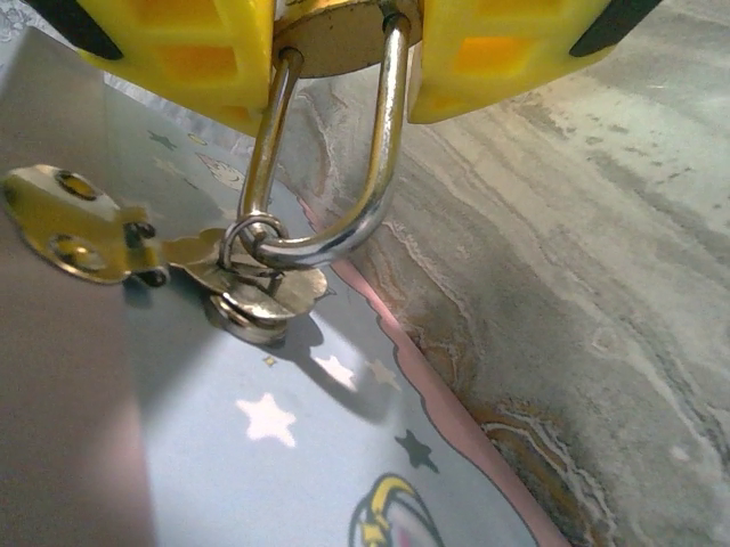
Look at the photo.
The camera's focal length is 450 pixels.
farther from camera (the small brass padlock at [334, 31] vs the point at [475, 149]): the point at [475, 149]
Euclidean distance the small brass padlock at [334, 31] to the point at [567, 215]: 5.1 cm
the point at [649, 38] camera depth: 7.8 cm
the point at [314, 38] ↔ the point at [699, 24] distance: 6.4 cm
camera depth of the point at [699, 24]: 7.3 cm
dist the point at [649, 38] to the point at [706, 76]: 1.4 cm
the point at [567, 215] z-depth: 7.8 cm
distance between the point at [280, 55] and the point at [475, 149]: 4.5 cm
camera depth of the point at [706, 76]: 6.9 cm
